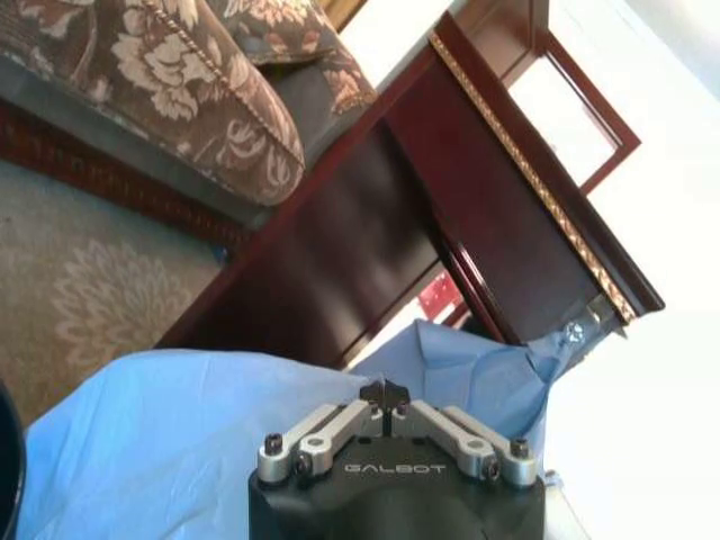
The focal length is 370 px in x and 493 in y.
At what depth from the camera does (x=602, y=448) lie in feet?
7.275

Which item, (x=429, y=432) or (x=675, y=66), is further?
(x=675, y=66)

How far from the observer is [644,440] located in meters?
2.153

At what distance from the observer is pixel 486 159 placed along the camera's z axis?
1.930 ft

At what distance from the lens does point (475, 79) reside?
0.606 meters

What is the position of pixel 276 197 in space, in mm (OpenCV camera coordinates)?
(-273, -179, 1123)

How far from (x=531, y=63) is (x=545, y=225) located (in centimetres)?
277.7

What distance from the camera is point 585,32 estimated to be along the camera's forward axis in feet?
8.866

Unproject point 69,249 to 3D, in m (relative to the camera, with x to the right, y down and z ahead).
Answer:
(-0.646, -0.043, 0.791)

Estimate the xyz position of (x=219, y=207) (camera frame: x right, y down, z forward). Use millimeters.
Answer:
(-446, -156, 1121)

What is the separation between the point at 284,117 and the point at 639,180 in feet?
8.099

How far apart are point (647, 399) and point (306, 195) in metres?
2.448

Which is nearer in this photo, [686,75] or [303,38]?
[303,38]

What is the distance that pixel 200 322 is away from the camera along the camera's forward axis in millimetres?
685

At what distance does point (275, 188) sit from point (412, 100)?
57.3 cm

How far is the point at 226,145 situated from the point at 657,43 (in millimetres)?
2948

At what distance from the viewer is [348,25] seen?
9.401 ft

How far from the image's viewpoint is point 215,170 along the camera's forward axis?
34.68 inches

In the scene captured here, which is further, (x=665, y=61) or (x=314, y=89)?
(x=665, y=61)

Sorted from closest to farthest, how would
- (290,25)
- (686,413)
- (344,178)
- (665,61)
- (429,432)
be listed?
(429,432)
(344,178)
(290,25)
(686,413)
(665,61)

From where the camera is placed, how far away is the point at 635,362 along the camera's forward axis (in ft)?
7.326

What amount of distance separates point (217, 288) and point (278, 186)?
0.471m

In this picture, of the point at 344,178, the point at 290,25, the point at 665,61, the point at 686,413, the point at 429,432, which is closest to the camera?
the point at 429,432
